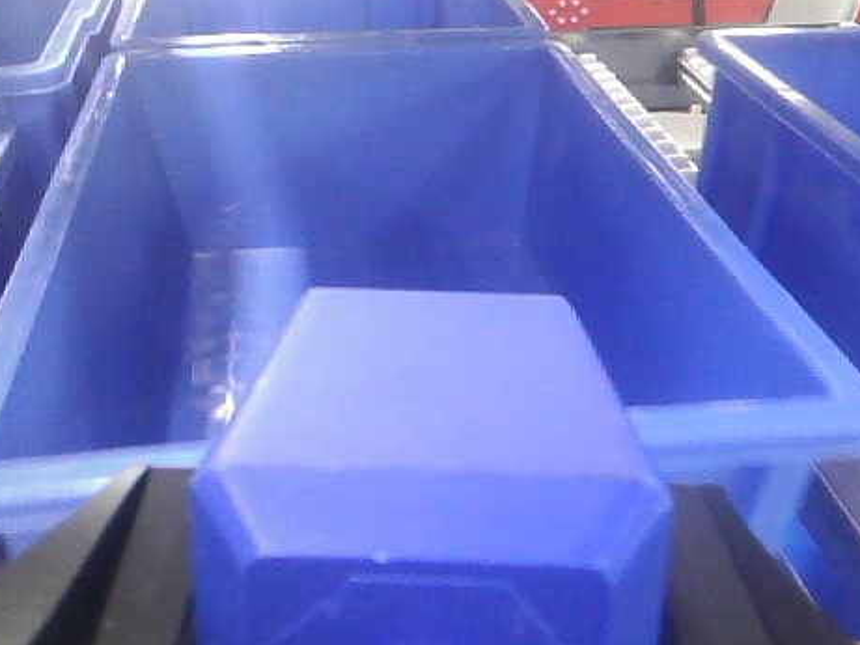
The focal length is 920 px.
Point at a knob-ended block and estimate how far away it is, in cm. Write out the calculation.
Pixel: (430, 550)
Edges: (194, 557), (666, 557)
Apparent size = 666 − 194 = 472 px
Physical size ≈ 4.1 cm
Distance = focal length × physical size ÷ apparent size = 920 × 4.1 ÷ 472 = 8.0 cm
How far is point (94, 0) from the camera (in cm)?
68.0
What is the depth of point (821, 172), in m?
0.570
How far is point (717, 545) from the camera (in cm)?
9.9
